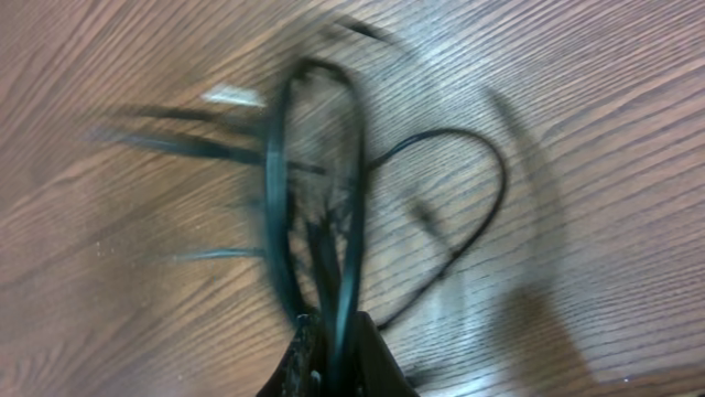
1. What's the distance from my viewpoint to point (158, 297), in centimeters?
35.8 cm
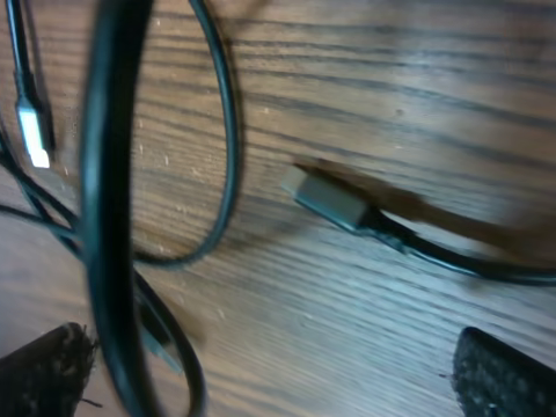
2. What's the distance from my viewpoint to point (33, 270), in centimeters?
23.0 cm
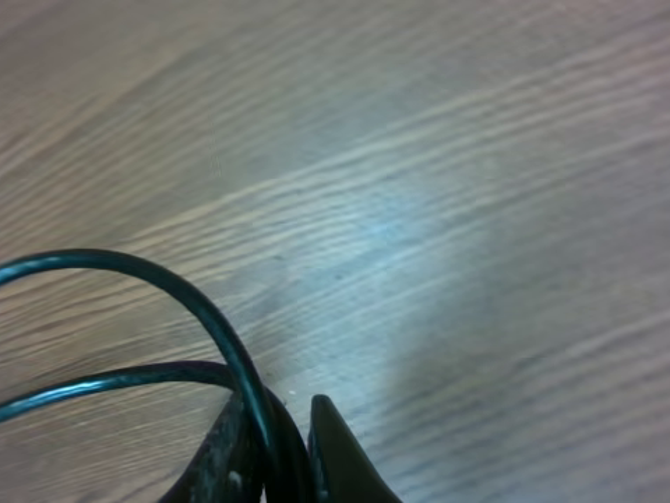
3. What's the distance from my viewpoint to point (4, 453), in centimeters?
31.7 cm
